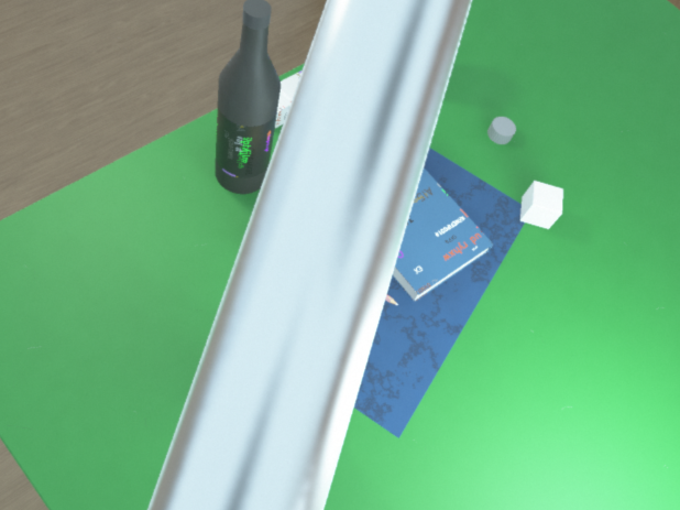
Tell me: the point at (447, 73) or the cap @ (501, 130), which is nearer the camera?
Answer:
The point at (447, 73)
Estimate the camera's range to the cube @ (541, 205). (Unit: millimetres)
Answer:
~995 mm
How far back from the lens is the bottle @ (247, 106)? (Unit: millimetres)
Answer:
~802 mm
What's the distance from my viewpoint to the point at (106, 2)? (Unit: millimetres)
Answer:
~2191 mm
